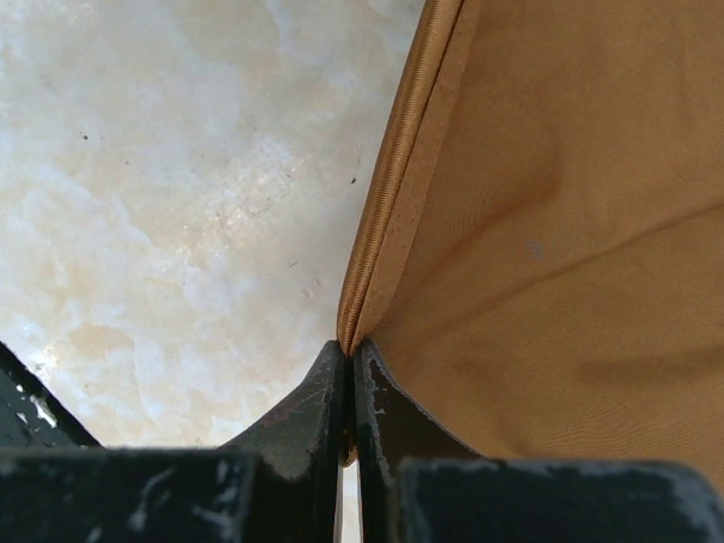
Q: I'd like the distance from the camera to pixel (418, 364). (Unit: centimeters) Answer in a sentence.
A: Pixel (418, 364) appears at a camera distance of 19.3 centimetres.
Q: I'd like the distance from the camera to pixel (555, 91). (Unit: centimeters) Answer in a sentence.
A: Pixel (555, 91) appears at a camera distance of 16.8 centimetres.
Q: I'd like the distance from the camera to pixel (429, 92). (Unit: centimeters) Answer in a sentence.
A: Pixel (429, 92) appears at a camera distance of 16.5 centimetres.
